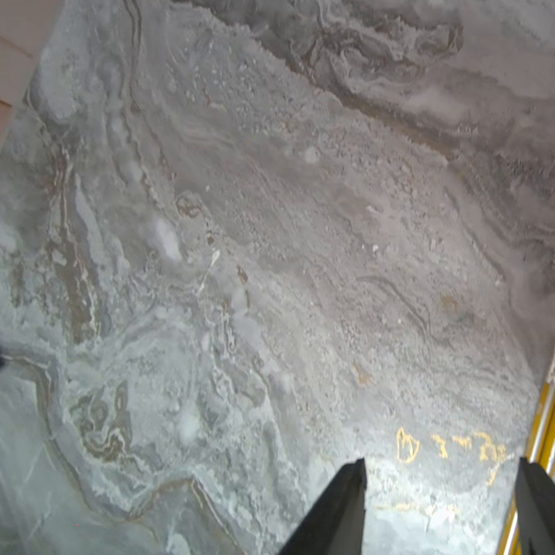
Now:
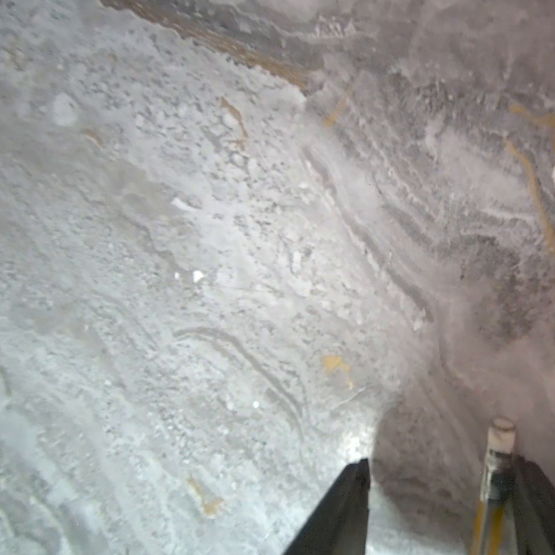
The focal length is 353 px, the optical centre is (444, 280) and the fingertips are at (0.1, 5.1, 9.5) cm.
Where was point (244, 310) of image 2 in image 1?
[400, 268]
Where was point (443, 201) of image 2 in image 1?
[517, 220]
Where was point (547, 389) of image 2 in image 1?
out of view
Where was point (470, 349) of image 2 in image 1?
[525, 297]
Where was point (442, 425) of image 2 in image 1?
[506, 338]
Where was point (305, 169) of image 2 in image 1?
[444, 197]
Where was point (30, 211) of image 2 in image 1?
[281, 205]
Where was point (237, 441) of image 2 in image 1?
[385, 341]
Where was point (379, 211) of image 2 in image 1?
[482, 222]
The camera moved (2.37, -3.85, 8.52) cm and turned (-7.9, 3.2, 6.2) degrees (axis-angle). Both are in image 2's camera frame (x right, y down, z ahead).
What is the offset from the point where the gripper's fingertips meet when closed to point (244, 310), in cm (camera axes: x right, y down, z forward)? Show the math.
Match in image 1: (400, 268)
Lens distortion: small
Without the rotation = (400, 268) rotated by (7.9, -3.2, -6.2) degrees = (375, 225)
Disparity in x = 375 - 244 = 131 px
Pixels from centre = 375 - 444 = -69 px
Depth = (focal length × move right - pixels from centre × move ahead) / disparity = (353 × 2.37 - (-69) × 8.52) / 131 = (836.61 - (-587.88)) / 131 = 1424.49 / 131 = 10.9 cm
Right of the camera = (x - centre x) × depth / focal length = (244 - 444) × 10.9 / 353 = -6.2 cm
Down from the camera = (y - centre y) × depth / focal length = (310 - 280) × 10.9 / 353 = 0.9 cm
Offset = (right, down, depth) - fingertips = (-6.2, 0.9, 10.9) - (0.1, 5.1, 9.5) = (-6.3, -4.2, 1.4) cm
Between the fingers? no
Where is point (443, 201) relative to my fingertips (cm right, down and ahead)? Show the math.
Match in image 1: (517, 220)
Lens distortion: small
Without the rotation = (517, 220) rotated by (7.9, -3.2, -6.2) degrees = (489, 163)
Disparity in x = 489 - 443 = 46 px
Pixels from centre = 489 - 444 = 45 px
Depth = (focal length × move right - pixels from centre × move ahead) / disparity = (353 × 2.37 - 45 × 8.52) / 46 = (836.61 - 383.4) / 46 = 453.21 / 46 = 9.9 cm
Right of the camera ≈ 0.0 cm
Down from the camera ≈ -2.0 cm
Offset = (right, down, depth) - fingertips = (0.0, -2.0, 9.9) - (0.1, 5.1, 9.5) = (-0.1, -7.1, 0.4) cm
Between the fingers? no
